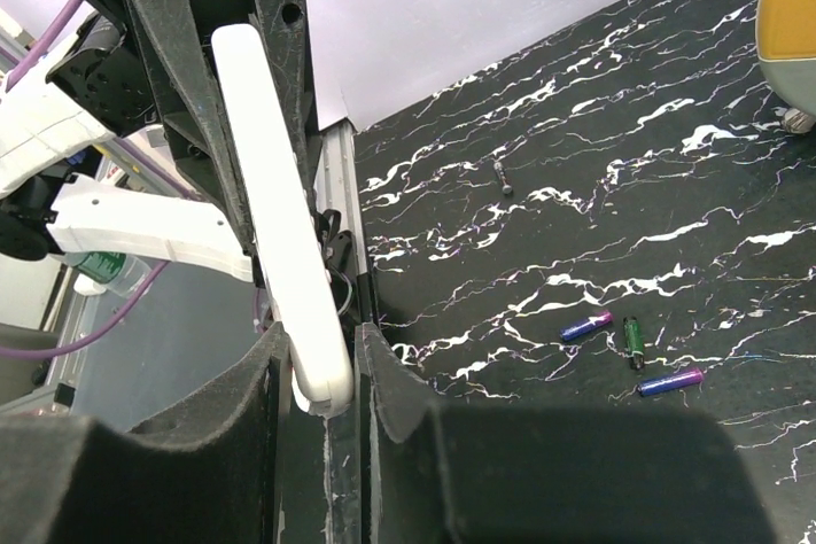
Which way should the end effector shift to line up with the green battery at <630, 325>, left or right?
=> Right
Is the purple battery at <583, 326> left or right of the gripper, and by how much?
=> 21.0 centimetres right
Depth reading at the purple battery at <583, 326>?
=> 42.5 centimetres
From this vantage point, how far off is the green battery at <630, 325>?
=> 40.4 centimetres
